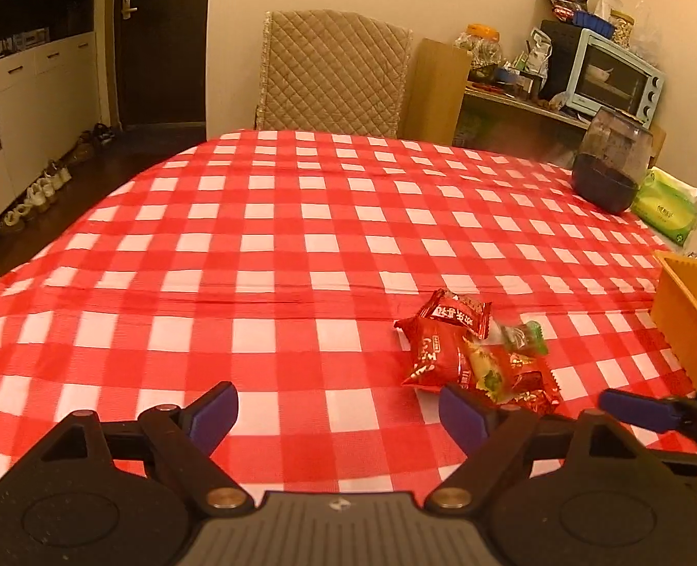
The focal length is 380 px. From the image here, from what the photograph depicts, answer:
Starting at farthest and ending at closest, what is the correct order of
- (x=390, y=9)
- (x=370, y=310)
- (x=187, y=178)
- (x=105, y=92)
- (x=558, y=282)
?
(x=105, y=92), (x=390, y=9), (x=187, y=178), (x=558, y=282), (x=370, y=310)

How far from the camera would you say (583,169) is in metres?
0.530

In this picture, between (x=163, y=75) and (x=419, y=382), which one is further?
(x=163, y=75)

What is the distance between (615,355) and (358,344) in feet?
0.755

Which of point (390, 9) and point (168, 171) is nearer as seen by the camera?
point (168, 171)

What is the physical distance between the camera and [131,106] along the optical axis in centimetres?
247.6

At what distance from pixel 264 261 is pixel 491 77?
113.0cm

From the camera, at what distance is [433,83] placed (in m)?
1.070

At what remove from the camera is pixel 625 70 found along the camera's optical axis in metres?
0.941

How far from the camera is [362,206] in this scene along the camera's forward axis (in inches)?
15.53

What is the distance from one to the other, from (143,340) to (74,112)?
2.728 m

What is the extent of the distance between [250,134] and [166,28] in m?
2.579

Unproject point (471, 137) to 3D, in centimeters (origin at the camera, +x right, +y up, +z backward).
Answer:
(47.9, 56.8, -136.9)

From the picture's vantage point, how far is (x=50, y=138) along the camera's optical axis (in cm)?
173.5

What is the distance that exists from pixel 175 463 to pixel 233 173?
1.298 ft

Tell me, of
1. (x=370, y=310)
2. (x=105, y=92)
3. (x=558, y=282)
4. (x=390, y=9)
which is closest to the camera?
(x=370, y=310)

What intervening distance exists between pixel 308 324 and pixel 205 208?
0.183 metres

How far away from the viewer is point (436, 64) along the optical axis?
1036mm

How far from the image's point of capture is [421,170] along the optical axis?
0.492 metres

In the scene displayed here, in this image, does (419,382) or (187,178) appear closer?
(419,382)

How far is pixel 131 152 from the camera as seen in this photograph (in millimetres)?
2228

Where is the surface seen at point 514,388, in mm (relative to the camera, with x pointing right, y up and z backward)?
(106, -66, -221)

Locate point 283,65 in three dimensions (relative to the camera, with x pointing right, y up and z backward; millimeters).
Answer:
(-179, 616, -954)
